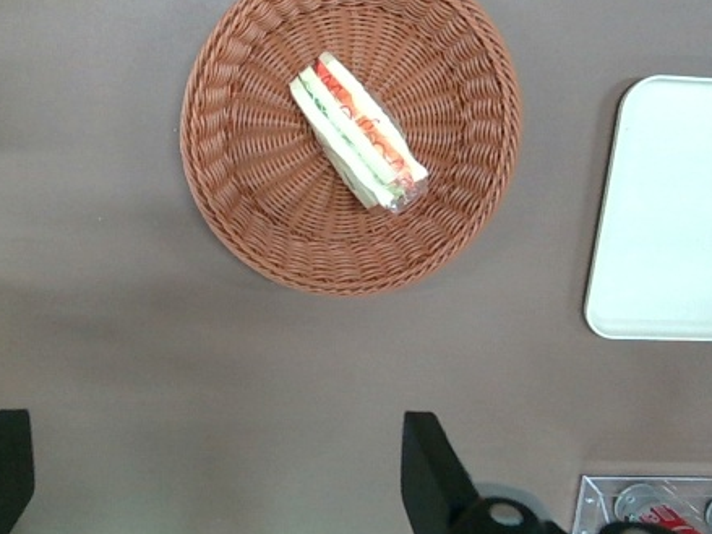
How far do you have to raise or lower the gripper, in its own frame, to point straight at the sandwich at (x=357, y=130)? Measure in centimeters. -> up 6.5 cm
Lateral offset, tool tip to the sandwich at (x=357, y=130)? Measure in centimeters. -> right 8.5 cm
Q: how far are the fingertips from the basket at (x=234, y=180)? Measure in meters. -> 0.429 m
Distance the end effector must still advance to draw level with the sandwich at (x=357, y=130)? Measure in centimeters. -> 35.5 cm
